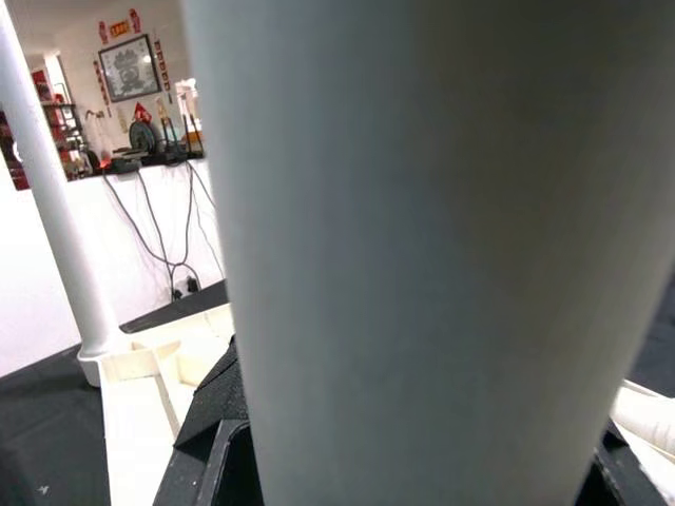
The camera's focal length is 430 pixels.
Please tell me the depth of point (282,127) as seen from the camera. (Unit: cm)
About 4.3 cm.
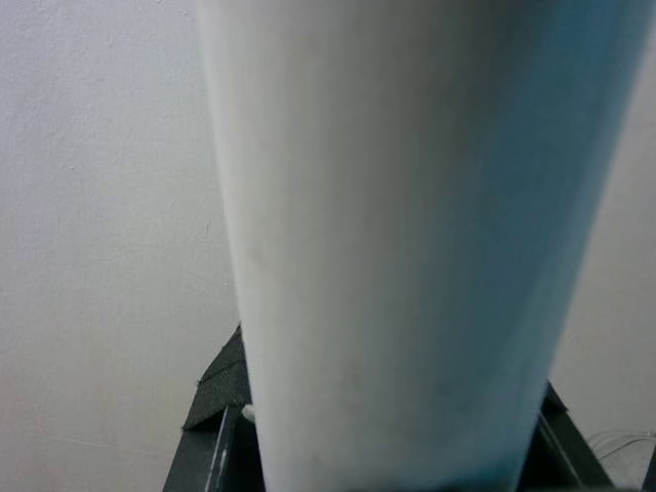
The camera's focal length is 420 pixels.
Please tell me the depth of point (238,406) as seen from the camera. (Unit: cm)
About 6.6 cm.
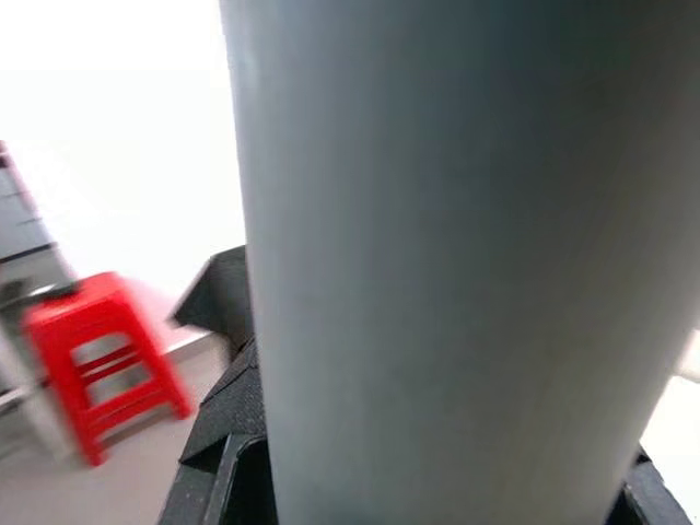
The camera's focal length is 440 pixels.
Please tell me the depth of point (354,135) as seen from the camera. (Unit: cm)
About 4.1 cm.
